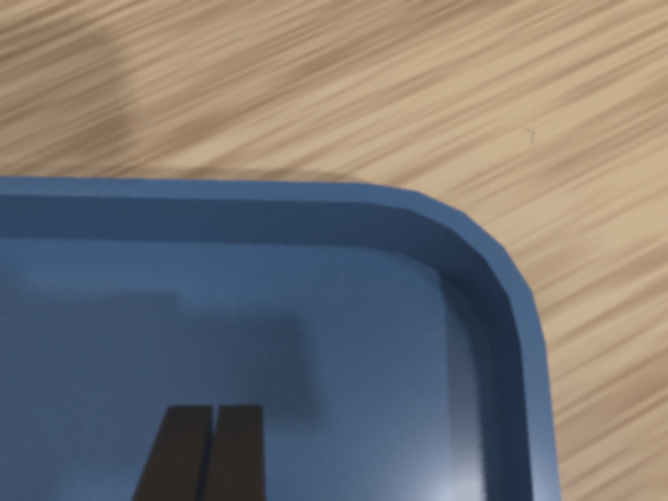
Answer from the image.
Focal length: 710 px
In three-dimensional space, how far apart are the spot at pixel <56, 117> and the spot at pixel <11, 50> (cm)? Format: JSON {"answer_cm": 3.1}
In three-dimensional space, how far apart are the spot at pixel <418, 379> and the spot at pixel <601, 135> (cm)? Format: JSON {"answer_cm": 8.9}
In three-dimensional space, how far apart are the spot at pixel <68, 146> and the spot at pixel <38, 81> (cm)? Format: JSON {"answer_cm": 2.7}
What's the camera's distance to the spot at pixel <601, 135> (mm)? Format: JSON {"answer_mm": 204}
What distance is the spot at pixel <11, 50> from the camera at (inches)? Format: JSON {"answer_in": 8.5}
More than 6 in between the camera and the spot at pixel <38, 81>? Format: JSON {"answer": true}
